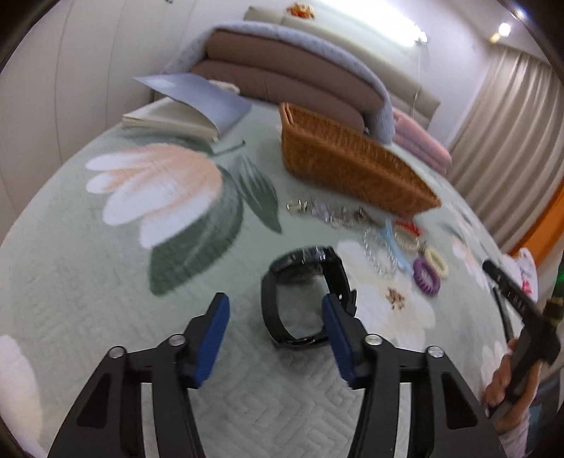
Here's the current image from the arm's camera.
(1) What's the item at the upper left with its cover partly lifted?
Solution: It looks like a book or notebook with a grayish-blue cover.
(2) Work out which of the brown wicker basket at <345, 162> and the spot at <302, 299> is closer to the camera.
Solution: The spot at <302, 299>.
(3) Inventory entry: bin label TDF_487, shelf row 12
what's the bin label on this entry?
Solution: TDF_487
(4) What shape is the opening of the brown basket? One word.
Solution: Rectangular
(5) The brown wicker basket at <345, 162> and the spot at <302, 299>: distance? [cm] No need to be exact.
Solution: 17 cm.
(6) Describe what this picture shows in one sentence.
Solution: A gripper with blue-tipped fingers is over a flower-patterned surface holding a black curved band, a basket, a book and some jewelry, with cushions and a curtain behind.
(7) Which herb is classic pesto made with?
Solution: Basil
